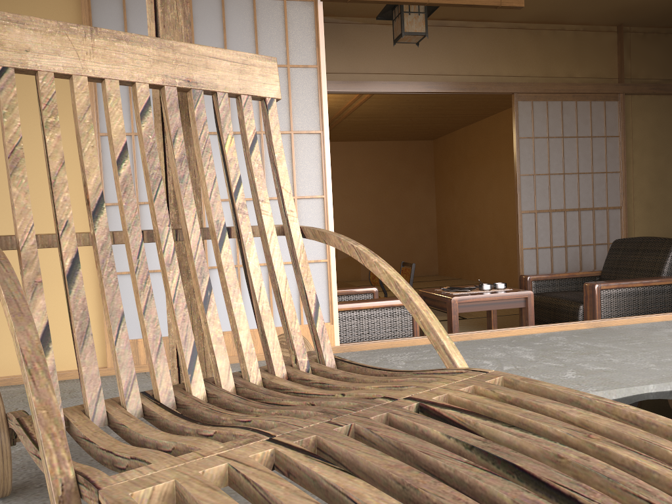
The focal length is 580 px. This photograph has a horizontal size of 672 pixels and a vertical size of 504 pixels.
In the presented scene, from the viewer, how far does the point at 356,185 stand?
10447 mm

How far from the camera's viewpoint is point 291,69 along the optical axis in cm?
242

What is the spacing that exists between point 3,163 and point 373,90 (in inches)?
106

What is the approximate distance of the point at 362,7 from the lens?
4143 mm

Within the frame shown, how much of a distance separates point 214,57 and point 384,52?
11.2ft

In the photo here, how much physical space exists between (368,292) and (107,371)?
195cm

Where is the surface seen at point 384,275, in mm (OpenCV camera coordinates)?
(94, 24, 1135)

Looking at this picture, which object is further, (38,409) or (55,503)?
(38,409)

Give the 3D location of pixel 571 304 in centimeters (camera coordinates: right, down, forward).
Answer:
(150, 26, 372)

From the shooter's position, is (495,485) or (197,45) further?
(197,45)

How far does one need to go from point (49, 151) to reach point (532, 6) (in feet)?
13.7

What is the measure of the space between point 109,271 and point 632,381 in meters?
1.70

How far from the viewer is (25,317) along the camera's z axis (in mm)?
734

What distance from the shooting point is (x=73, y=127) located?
93.3 inches

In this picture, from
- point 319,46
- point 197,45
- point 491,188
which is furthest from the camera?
point 491,188

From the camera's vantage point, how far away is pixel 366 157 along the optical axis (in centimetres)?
1047

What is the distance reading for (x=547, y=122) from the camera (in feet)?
15.4

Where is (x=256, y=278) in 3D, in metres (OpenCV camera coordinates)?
(-0.16, 0.03, 1.19)

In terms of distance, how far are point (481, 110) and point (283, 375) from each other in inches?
303

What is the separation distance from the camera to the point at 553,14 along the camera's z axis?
176 inches

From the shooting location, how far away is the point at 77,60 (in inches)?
42.2

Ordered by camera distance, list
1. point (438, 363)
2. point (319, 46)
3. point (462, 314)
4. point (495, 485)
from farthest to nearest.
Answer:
point (462, 314), point (319, 46), point (438, 363), point (495, 485)

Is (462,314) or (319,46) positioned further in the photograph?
(462,314)
